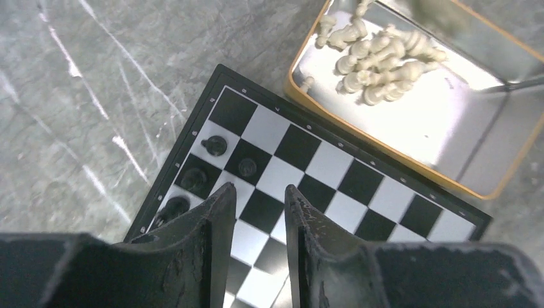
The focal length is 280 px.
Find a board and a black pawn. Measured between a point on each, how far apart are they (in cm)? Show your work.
Board: at (378, 199), depth ~ 24.5 cm
Black pawn: at (214, 144), depth ~ 23.1 cm
Offset in the image plane ~ 15.0 cm
Depth offset = 24.5 - 23.1 = 1.4 cm
Straight-line distance = sqrt(offset in the image plane**2 + depth offset**2) = sqrt(15.0**2 + 1.4**2) = 15.1 cm
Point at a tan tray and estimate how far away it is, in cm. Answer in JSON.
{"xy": [459, 128], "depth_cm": 25.8}
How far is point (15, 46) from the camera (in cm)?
24.3
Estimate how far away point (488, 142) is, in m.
0.250
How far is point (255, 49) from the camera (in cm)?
25.0
